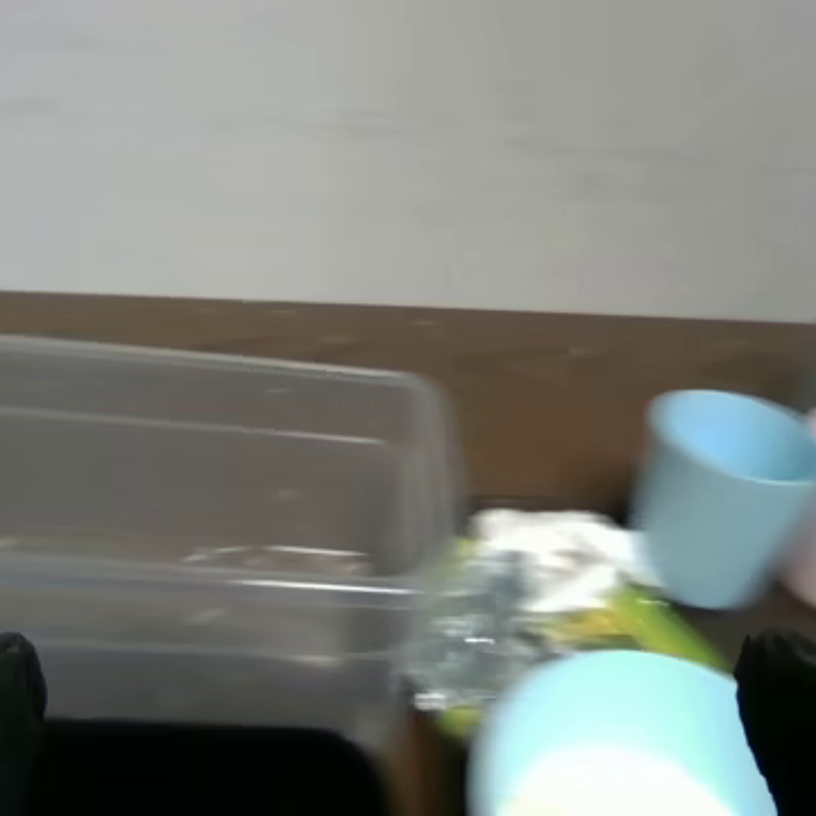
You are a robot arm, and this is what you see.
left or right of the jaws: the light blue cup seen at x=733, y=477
Going by the photo, right.

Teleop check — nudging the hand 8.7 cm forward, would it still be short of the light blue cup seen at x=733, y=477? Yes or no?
Yes

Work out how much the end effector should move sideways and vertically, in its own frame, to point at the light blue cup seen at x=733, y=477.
You'd move 13.7 cm right and 8.2 cm down.

